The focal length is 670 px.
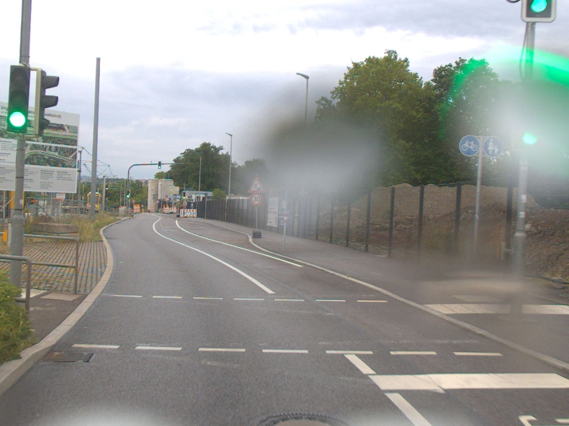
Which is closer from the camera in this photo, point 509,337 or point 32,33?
point 509,337

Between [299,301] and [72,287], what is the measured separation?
402 centimetres

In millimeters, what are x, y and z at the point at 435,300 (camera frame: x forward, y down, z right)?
(11248, 1382, 2482)

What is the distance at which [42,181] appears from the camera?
2492 cm

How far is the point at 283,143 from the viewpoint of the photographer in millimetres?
23162

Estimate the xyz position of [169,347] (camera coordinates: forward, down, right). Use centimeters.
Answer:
(719, 139, -124)

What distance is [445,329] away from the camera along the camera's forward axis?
8681 millimetres

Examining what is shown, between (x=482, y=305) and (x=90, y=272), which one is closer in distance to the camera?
(x=482, y=305)

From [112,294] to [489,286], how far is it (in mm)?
7083

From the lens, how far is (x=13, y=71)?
8713mm

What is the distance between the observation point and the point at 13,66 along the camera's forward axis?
341 inches

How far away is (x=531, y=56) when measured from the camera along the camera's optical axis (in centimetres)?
947

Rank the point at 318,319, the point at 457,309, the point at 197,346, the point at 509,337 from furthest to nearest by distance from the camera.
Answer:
the point at 457,309, the point at 318,319, the point at 509,337, the point at 197,346

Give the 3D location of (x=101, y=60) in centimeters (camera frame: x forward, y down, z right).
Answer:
(4117, -909, -1138)

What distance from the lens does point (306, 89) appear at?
35.1 m

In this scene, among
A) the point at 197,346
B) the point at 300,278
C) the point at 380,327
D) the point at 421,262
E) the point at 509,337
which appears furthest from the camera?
the point at 421,262

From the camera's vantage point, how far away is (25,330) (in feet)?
21.0

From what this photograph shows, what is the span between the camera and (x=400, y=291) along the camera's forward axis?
40.1 feet

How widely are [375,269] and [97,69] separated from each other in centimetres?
3015

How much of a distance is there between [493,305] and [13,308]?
704cm

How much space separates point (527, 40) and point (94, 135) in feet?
115

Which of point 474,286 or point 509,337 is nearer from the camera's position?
point 509,337

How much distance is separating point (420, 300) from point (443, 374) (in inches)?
203
